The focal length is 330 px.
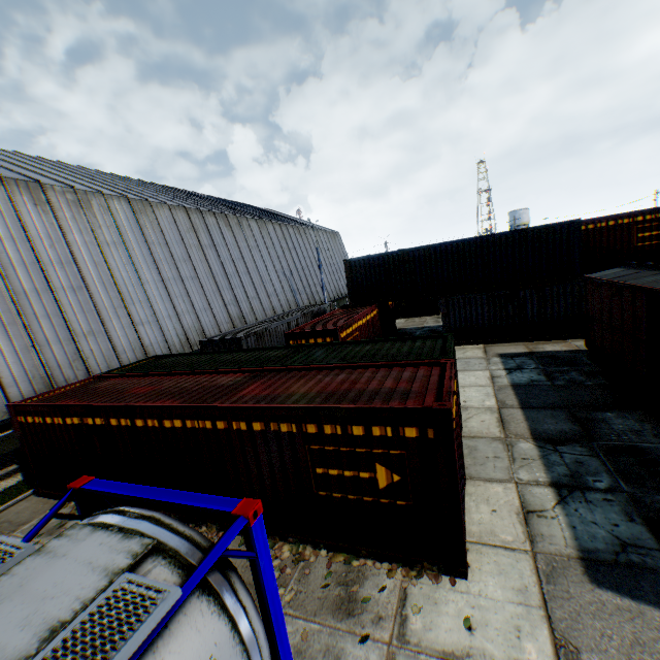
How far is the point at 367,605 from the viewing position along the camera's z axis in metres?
5.28

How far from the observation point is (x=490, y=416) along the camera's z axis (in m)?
10.6

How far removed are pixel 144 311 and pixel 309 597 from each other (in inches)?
651

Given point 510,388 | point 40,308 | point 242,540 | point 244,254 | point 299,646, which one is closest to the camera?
point 299,646

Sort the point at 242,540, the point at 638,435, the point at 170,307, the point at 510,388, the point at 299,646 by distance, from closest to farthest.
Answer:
1. the point at 299,646
2. the point at 242,540
3. the point at 638,435
4. the point at 510,388
5. the point at 170,307

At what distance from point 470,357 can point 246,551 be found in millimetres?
15717

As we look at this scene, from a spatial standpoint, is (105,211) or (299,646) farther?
(105,211)

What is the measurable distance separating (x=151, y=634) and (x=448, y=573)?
4.85 m

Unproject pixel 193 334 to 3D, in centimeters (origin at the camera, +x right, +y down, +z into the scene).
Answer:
(-838, 28, 2025)

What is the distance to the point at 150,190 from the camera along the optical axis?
25.6 meters

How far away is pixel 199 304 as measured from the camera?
21.5 meters

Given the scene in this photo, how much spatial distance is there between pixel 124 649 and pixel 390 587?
15.0 feet

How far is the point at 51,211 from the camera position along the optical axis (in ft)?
49.8

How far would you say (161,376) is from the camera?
34.6 feet

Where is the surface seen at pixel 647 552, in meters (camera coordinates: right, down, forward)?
(5.21, 3.65, 5.43)

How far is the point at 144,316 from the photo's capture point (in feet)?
58.2

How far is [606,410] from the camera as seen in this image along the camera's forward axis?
9.85m

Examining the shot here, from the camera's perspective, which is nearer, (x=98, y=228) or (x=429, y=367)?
(x=429, y=367)

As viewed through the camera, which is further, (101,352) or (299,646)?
(101,352)

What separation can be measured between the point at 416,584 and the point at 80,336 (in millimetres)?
15993

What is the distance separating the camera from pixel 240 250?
1069 inches

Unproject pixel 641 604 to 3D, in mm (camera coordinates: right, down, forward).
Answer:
(4431, 3904, 4688)

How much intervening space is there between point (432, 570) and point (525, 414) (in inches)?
263
